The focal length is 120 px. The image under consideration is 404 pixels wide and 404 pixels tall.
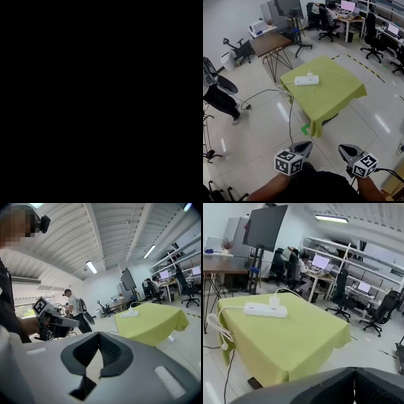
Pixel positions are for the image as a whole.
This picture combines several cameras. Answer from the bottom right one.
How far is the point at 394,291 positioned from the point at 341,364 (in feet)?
6.013

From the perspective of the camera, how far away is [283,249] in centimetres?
387.5

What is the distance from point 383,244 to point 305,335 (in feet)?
13.160

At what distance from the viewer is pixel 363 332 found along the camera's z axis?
89.69 inches

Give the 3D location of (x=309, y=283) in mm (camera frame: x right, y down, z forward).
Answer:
(149, -528, 3153)

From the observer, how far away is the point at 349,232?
12.085 feet

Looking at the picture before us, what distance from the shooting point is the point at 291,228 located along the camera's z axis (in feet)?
12.546

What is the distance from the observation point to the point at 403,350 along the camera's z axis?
1.527 m

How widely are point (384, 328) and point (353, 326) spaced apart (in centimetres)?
113.4

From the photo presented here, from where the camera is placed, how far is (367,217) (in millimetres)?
2720

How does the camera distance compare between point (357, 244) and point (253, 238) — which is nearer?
point (253, 238)

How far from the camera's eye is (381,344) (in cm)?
191.3

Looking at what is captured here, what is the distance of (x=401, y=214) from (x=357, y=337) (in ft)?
9.797

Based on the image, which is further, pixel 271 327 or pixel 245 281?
pixel 245 281

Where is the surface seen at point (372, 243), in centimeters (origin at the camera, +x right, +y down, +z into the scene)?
(218.3, -219.2, 334.0)

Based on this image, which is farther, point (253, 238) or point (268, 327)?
point (253, 238)

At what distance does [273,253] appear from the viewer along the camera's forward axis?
3.752 metres
